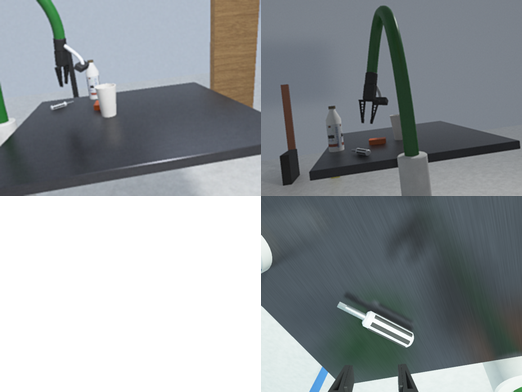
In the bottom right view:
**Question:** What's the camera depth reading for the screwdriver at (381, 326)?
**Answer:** Seen from the camera, the screwdriver at (381, 326) lies at a depth of 213mm.

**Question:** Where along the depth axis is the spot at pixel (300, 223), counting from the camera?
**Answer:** The spot at pixel (300, 223) has a depth from the camera of 176mm.

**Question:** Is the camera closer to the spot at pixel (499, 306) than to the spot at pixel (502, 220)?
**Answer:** no

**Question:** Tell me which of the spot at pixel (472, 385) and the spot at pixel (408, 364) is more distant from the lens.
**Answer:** Of the spot at pixel (472, 385) and the spot at pixel (408, 364), the one with the larger depth is the spot at pixel (472, 385).

